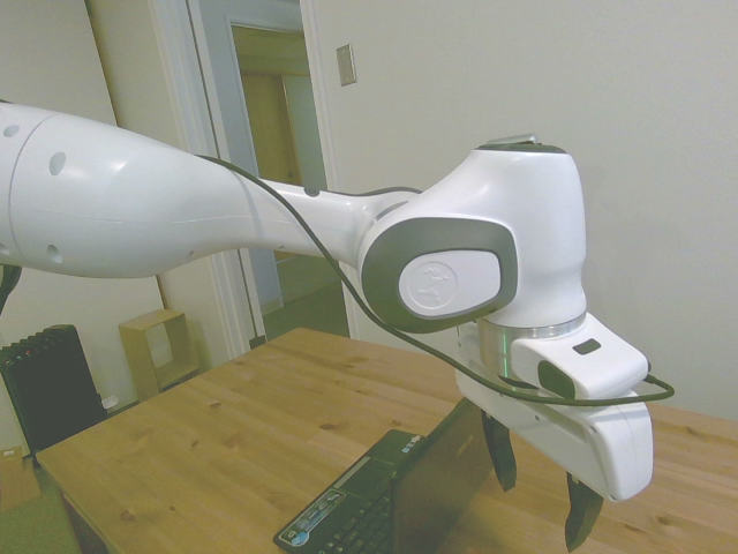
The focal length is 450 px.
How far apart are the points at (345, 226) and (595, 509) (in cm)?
32.2
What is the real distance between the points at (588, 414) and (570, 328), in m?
0.062
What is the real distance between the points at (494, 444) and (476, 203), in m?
0.272
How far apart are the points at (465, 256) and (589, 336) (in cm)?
12.4
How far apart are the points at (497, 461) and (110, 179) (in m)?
0.424
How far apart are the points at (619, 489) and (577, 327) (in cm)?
11.4
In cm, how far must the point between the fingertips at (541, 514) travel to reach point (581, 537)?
5.4
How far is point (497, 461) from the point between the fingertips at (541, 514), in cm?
6.0
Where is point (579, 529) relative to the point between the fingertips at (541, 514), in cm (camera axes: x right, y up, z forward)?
0.9, 1.9, -6.0
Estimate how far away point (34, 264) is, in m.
0.293
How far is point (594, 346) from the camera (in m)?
0.330
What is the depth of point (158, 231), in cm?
30.1
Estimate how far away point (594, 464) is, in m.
0.331
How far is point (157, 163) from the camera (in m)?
0.297
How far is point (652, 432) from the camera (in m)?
0.317
